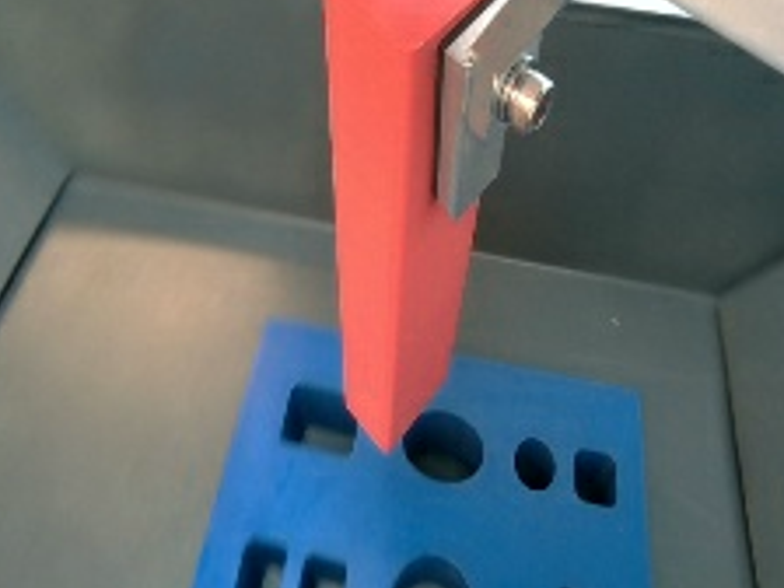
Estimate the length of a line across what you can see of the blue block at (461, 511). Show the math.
Real span ~ 22.9 cm
Edge pixels: (215, 511), (645, 511)
Apparent span = 645 - 215 = 430 px
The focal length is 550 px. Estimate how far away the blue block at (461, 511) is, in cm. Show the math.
Depth = focal length * real span / apparent span = 550 * 22.9 / 430 = 29.3 cm
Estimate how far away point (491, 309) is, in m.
0.403
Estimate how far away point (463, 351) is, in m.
0.388
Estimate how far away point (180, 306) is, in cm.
41.2
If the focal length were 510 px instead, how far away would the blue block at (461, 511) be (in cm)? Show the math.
Depth = focal length * real span / apparent span = 510 * 22.9 / 430 = 27.2 cm
